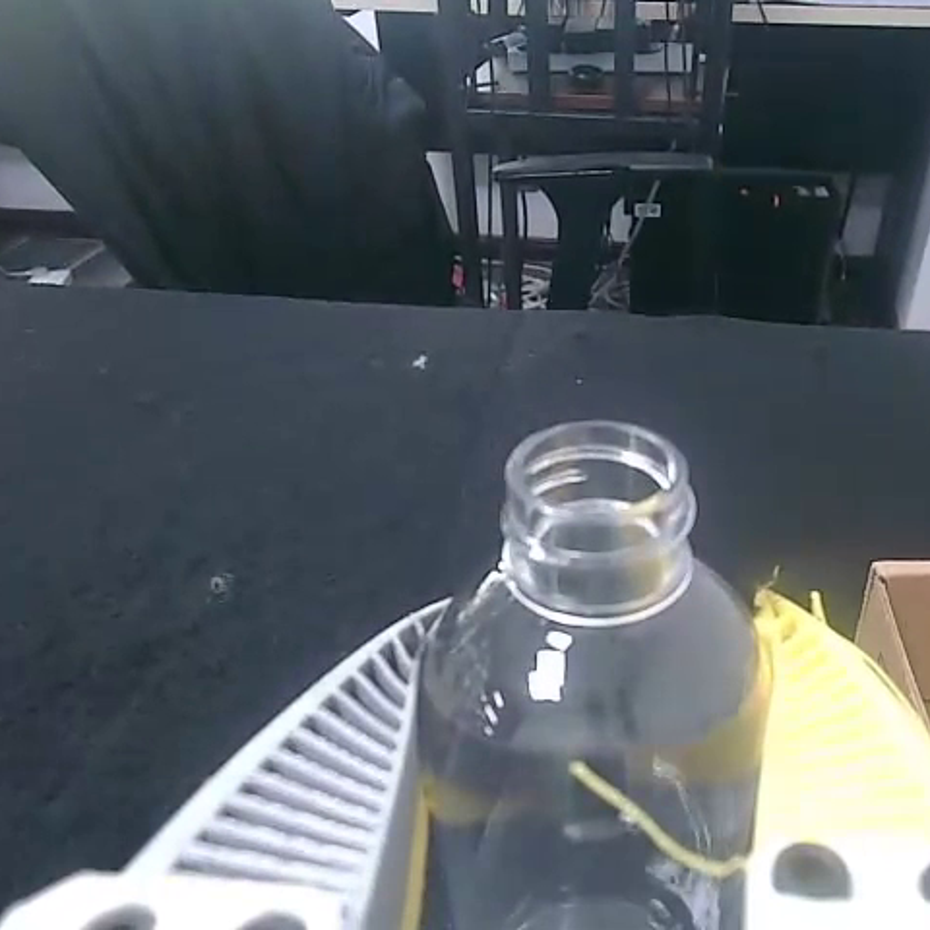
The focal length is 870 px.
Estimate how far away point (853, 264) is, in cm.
187.1
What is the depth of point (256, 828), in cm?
8.3
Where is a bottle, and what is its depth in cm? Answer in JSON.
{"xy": [595, 679], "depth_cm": 9.5}
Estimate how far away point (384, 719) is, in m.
0.099
